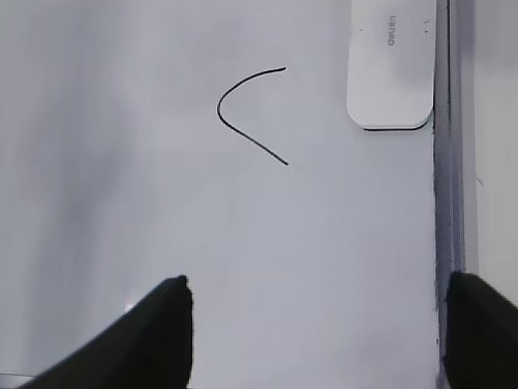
- Give the lateral move that would center the gripper on the eraser at pixel 394,50. Answer in m. No need to be exact. Tell me briefly.
- My estimate is 0.06 metres right.
- Given the gripper's current pointing direction, how far ahead of the fingertips is the eraser at pixel 394,50? Answer in m. No need to be exact. Tell me briefly.
- Approximately 0.28 metres.
- State the up/down offset of the eraser at pixel 394,50 from the gripper's pointing line in the gripper frame. Answer in m. No need to be exact. Tell me briefly.
- Around 0.02 metres up, I think.
